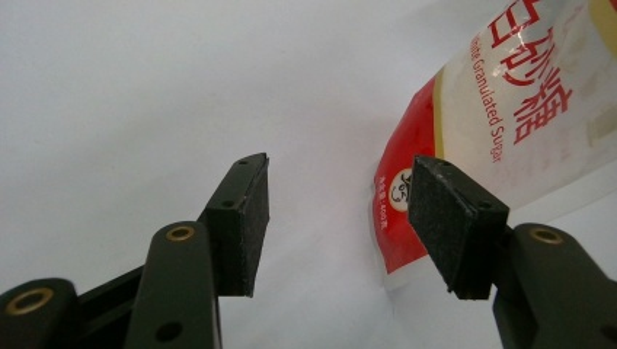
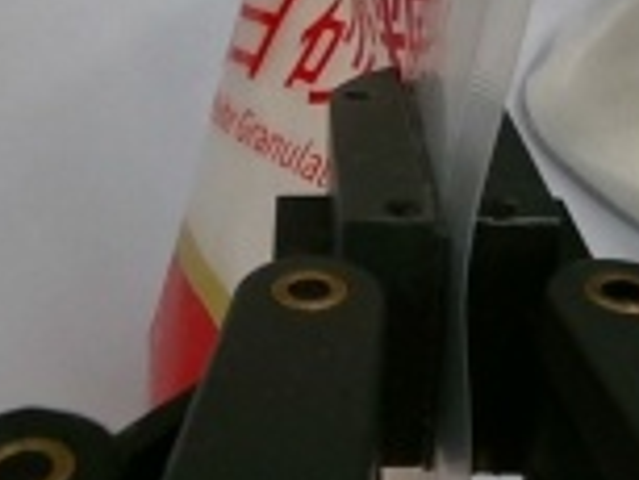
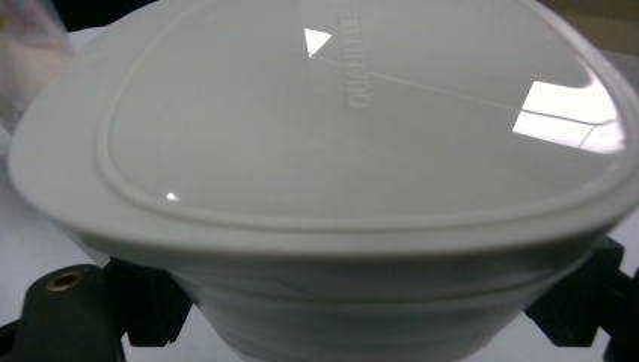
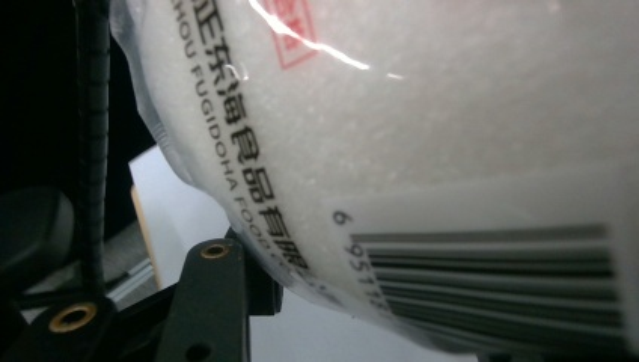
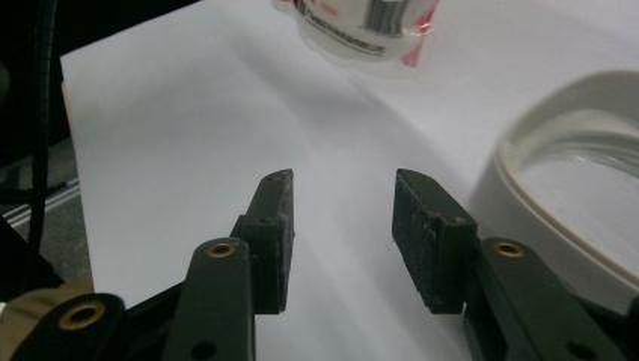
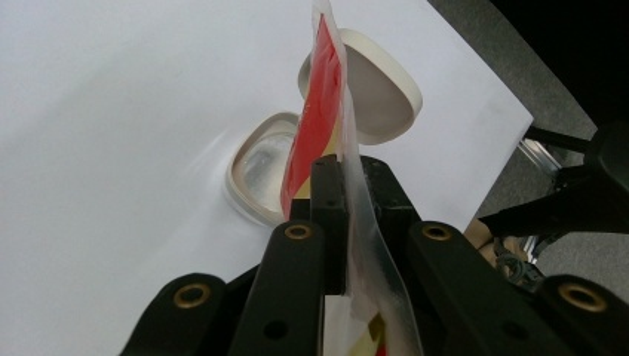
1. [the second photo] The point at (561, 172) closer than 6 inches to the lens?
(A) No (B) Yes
(A) No
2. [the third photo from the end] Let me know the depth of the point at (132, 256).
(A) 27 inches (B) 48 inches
(B) 48 inches
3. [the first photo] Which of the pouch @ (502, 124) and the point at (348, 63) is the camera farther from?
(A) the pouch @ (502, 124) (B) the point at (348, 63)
(B) the point at (348, 63)
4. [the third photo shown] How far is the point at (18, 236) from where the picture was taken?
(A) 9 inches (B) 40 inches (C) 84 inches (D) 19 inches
(A) 9 inches
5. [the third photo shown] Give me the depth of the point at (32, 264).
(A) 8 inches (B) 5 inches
(A) 8 inches
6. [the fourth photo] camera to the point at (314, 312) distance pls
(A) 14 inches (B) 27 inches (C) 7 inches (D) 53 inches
(C) 7 inches
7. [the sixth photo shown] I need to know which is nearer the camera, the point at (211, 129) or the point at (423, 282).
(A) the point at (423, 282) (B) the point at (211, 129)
(A) the point at (423, 282)
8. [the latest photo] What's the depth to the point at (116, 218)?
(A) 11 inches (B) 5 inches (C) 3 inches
(A) 11 inches
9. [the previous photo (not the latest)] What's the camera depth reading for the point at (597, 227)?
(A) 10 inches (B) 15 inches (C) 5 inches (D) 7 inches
(D) 7 inches
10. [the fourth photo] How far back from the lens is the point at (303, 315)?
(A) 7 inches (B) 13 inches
(A) 7 inches
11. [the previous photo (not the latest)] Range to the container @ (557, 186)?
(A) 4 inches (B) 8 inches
(B) 8 inches
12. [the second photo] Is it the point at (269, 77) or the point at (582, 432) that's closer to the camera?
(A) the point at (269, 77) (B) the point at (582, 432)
(B) the point at (582, 432)
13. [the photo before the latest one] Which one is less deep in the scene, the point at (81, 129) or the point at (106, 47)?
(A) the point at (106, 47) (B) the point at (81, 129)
(B) the point at (81, 129)
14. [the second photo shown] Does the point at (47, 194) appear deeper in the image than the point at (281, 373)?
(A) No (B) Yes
(B) Yes
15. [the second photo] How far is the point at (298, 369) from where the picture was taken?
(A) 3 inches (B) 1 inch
(A) 3 inches
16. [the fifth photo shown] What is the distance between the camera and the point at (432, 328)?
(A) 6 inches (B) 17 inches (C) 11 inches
(A) 6 inches
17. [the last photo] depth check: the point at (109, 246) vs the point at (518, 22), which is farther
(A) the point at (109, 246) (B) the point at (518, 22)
(B) the point at (518, 22)
